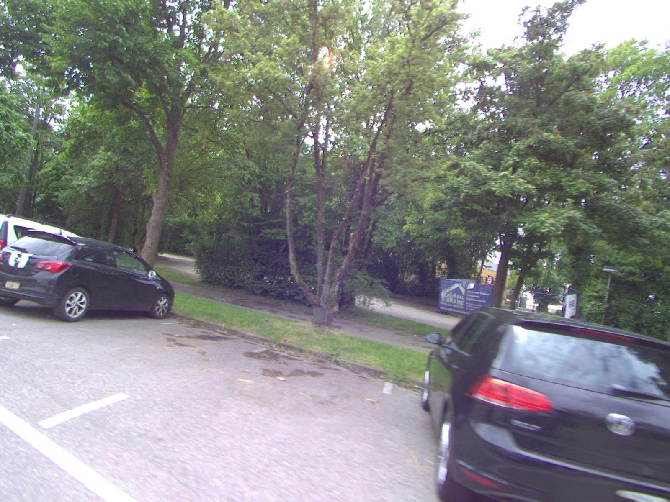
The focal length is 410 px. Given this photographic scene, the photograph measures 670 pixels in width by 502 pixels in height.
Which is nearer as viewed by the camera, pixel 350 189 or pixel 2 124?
pixel 350 189

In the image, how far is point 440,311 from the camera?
23.8 m

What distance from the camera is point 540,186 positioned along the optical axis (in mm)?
10304

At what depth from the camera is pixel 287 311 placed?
48.5 feet

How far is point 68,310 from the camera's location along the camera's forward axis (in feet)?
23.4

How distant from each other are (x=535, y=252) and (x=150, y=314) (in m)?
10.3

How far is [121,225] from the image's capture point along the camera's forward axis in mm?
29373

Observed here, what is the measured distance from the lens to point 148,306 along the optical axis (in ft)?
30.4

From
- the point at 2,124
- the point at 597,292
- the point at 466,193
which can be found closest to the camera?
the point at 466,193

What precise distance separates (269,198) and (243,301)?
439 centimetres

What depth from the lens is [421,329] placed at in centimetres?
1394

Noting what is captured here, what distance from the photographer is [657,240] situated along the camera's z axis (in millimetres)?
10671

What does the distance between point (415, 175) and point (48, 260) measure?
721cm

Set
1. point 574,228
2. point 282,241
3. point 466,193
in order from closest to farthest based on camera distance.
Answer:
point 574,228 < point 466,193 < point 282,241

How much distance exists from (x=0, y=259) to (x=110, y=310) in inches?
77.0

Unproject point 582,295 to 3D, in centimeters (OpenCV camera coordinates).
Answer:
(1257, 218, 2095)

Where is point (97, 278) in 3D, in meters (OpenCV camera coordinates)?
(-4.42, 0.49, 7.67)

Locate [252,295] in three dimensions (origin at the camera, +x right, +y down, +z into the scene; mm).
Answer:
(-3539, 1858, 17608)

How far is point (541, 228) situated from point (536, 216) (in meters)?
0.55

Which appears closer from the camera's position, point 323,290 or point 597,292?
point 323,290

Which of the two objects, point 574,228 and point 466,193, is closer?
point 574,228

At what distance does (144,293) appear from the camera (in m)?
8.98

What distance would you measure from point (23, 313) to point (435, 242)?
71.6 feet
